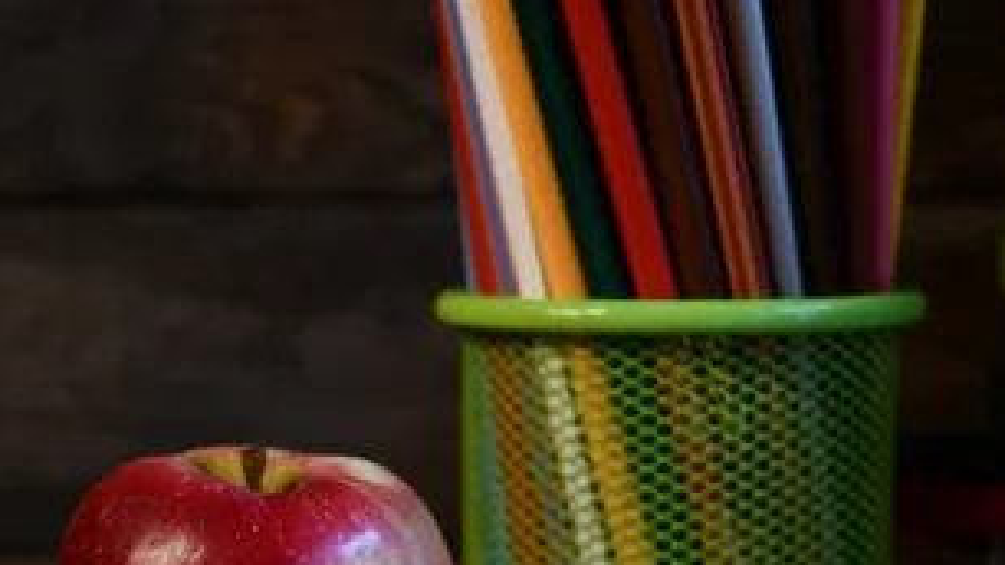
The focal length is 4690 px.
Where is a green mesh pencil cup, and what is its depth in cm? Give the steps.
Position in the image: (678, 504)
Edge pixels: (464, 454), (888, 546)
Apparent span = √((888 − 464)² + (546 − 454)²) = 434 px
Real span ≈ 8.0 cm
Distance = focal length × real span ÷ apparent span = 4690 × 8.0 ÷ 434 = 86.5 cm
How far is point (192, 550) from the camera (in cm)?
79.0
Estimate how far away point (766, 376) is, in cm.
85.4
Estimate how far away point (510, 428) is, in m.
0.874
